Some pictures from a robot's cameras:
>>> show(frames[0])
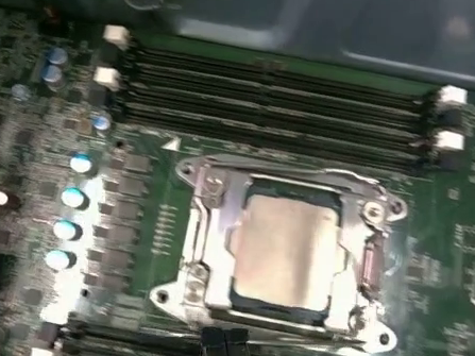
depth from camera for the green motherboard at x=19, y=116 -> 0.183 metres
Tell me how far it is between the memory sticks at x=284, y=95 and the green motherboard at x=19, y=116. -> 0.121 metres
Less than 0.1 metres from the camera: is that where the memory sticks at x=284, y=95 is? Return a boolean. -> false
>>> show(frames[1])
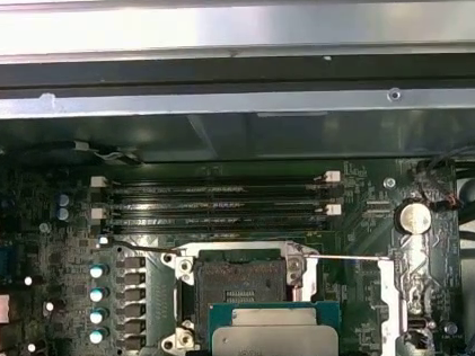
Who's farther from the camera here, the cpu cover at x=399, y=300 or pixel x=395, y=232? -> pixel x=395, y=232
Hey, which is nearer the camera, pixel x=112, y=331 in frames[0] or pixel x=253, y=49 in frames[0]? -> pixel x=112, y=331 in frames[0]
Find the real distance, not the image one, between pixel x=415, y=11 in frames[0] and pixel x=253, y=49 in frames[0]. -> 0.070 metres
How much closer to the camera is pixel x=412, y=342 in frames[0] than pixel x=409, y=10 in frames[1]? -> 0.140 metres
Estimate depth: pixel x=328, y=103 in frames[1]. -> 0.148 metres
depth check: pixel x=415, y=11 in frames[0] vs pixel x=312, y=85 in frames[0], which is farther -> pixel x=312, y=85 in frames[0]
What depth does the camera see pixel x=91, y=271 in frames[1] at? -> 0.288 metres
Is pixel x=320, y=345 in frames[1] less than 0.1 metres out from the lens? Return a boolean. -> false
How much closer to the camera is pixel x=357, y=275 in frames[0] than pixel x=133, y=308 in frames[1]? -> 0.103 metres
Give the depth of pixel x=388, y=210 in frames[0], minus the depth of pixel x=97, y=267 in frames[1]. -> -0.093 metres
